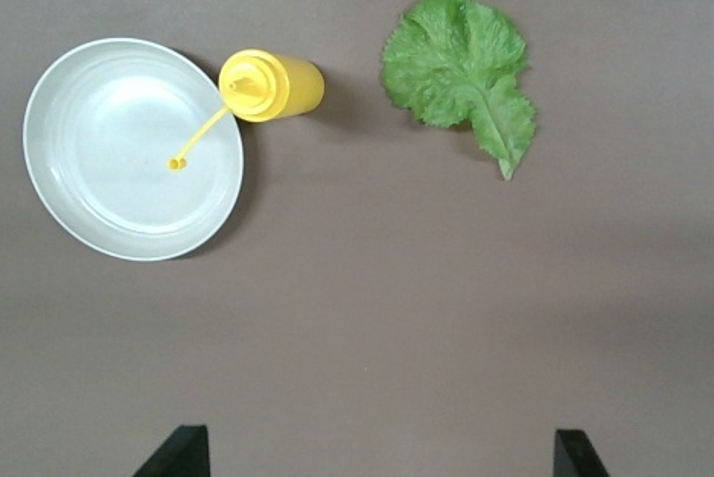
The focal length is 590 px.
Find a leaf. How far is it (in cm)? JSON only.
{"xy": [454, 57], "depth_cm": 50.9}
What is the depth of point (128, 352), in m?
0.594
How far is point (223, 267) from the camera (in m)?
0.571
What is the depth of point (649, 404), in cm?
58.9
